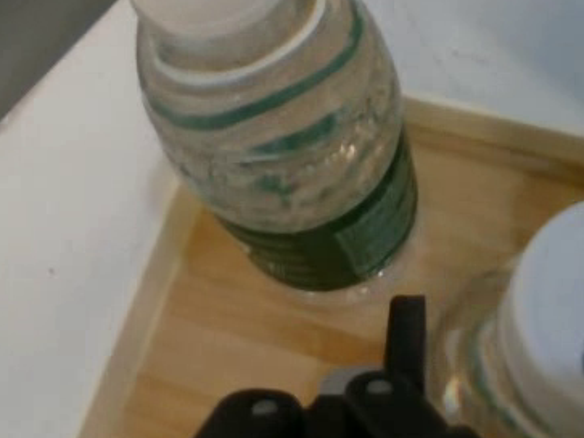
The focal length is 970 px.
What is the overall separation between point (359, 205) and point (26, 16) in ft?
1.422

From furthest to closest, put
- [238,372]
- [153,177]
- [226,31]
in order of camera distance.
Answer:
[153,177] → [238,372] → [226,31]

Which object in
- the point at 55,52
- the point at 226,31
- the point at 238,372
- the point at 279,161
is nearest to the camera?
the point at 226,31

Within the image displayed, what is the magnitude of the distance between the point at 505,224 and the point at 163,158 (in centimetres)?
13.2

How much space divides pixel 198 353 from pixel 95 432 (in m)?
0.042

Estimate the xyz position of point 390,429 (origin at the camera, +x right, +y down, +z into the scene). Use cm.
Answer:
(1.2, 2.6, 12.3)

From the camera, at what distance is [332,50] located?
0.206 m

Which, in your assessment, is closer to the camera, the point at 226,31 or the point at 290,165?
the point at 226,31

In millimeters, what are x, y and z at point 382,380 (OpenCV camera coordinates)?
(13, 23, 138)

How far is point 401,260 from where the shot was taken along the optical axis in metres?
0.323

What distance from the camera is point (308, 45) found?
0.199 m

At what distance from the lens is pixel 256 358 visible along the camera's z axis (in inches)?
13.46

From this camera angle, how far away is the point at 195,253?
35.9cm

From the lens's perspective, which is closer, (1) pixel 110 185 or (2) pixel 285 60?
(2) pixel 285 60

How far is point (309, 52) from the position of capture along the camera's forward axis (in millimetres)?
200

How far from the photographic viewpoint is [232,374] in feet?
1.122

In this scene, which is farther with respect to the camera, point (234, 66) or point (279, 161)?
point (279, 161)

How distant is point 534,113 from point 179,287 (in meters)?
0.145

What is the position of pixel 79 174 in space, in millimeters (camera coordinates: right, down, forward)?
(-81, -17, 380)

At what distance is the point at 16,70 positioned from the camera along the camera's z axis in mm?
654

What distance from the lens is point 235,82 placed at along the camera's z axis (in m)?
0.198

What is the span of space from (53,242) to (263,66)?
0.199 meters

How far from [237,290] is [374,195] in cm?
11.3
